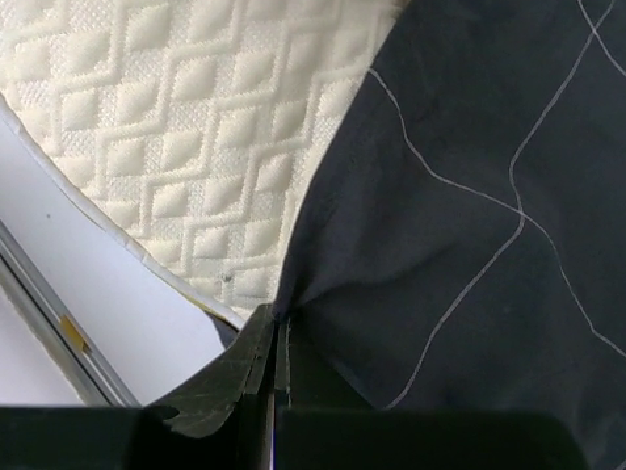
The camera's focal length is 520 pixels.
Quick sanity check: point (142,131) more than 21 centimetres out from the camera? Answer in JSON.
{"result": false}
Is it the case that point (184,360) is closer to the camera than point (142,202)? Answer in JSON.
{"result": false}
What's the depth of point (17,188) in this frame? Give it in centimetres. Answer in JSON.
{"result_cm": 47.6}
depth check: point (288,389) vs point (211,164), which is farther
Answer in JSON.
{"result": "point (211,164)"}
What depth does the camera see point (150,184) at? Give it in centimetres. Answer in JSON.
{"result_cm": 16.0}
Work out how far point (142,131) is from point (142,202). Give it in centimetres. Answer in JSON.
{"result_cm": 2.2}
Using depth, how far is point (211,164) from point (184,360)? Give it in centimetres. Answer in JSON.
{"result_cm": 32.2}
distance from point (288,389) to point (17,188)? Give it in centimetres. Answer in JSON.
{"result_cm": 48.3}
